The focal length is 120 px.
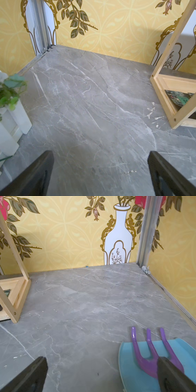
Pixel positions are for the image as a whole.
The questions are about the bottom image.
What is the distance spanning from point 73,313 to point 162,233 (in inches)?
16.19

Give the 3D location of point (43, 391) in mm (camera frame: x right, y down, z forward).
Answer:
(-86, 145, 185)

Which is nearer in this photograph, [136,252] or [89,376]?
[89,376]

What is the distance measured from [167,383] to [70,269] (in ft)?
1.566

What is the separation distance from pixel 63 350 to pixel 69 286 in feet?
0.708

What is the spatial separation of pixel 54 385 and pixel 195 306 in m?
0.385

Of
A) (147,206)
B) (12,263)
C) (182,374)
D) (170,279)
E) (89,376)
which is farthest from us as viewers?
(12,263)

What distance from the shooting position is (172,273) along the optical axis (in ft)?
1.313

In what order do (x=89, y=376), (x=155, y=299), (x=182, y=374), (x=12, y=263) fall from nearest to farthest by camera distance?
(x=182, y=374) → (x=89, y=376) → (x=155, y=299) → (x=12, y=263)

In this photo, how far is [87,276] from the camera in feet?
1.480

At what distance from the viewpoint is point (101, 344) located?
9.54 inches

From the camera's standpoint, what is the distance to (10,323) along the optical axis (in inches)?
11.36

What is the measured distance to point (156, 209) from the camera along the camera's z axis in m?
0.439

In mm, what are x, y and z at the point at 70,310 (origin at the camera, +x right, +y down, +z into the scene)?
(-74, 42, 317)

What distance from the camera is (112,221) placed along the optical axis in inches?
18.50

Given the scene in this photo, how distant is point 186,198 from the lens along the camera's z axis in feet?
1.061

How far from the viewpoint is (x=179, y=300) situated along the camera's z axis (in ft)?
1.242

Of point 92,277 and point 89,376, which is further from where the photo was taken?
point 92,277

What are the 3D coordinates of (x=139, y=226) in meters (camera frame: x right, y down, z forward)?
(0.173, -0.263, 0.496)

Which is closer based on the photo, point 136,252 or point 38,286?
point 38,286

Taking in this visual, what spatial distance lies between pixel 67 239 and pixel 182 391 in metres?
0.516

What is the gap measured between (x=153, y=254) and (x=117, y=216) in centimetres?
20.7

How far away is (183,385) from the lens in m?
0.063
